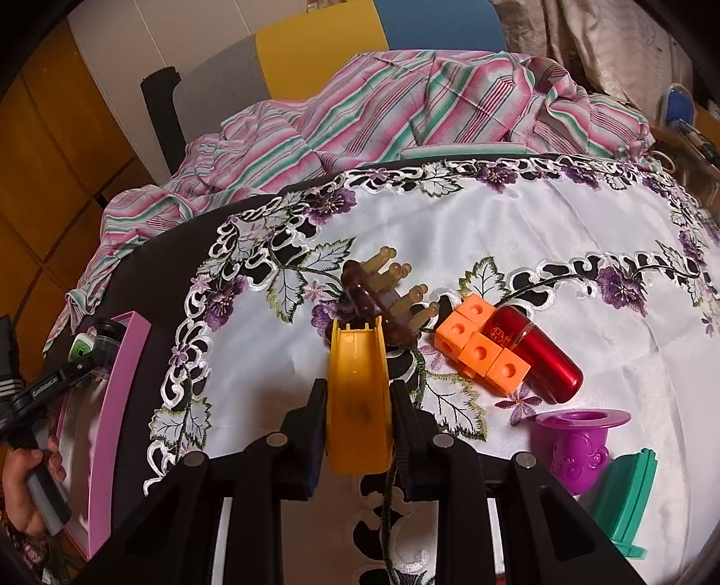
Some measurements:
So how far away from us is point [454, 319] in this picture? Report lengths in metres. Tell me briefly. Along the camera's viewing axis, point [454, 319] is 0.158 m out.
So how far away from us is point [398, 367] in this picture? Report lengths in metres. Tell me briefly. Along the camera's viewing axis, point [398, 367] is 0.170 m out.
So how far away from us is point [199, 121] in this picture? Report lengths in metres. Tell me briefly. Along the camera's viewing axis, point [199, 121] is 0.657 m out.
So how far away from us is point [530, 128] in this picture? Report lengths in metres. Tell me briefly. Along the camera's viewing axis, point [530, 128] is 0.309 m out.
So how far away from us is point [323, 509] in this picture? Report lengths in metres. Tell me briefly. Along the camera's viewing axis, point [323, 509] is 0.128 m out.
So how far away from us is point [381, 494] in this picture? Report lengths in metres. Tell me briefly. Along the camera's viewing axis, point [381, 494] is 0.127 m out.
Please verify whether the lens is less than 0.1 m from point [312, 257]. nope
